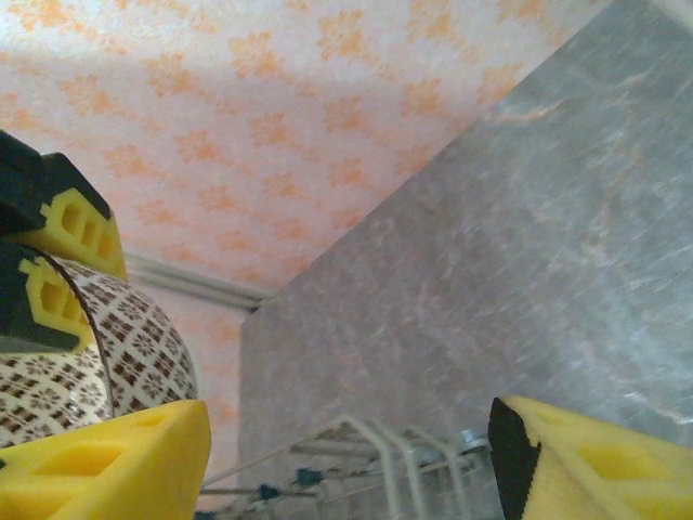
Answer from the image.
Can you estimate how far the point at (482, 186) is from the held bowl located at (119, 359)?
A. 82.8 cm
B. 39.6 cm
B

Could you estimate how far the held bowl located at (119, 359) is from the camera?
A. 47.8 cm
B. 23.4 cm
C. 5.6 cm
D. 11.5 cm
D

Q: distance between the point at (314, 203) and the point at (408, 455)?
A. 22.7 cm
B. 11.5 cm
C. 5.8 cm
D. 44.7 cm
D

